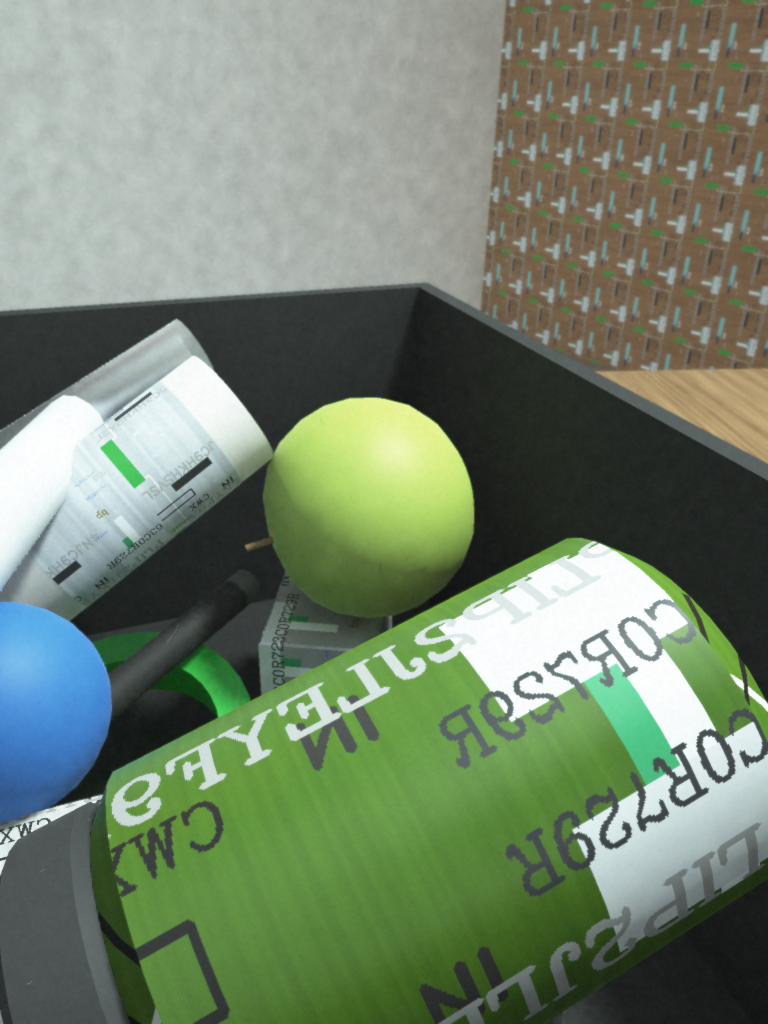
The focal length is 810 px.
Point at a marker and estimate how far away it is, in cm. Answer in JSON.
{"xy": [180, 640], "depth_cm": 30.9}
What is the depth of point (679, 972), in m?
0.269
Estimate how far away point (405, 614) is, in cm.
44.2
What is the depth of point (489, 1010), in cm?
11.5
